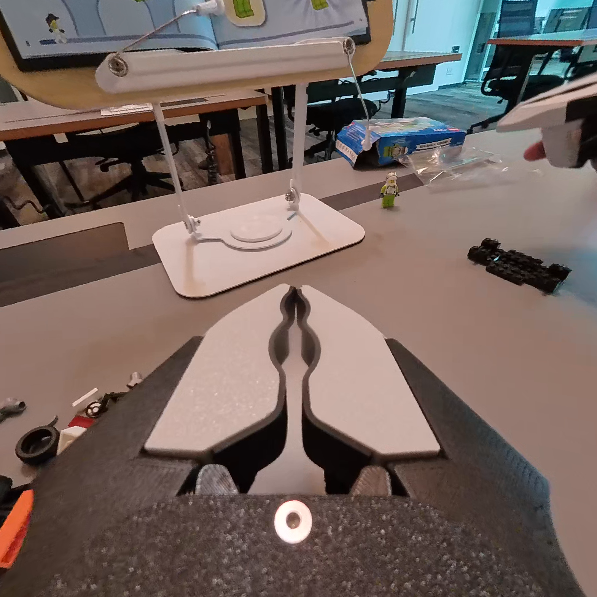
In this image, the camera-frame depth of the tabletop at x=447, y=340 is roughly 9.3 inches.
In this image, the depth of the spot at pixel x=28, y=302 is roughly 11.7 inches.
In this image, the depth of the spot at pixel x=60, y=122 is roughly 46.7 inches.
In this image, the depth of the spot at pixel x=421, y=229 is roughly 14.6 inches.
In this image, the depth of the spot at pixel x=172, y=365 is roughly 3.3 inches.
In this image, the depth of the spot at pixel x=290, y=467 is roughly 6.7 inches.
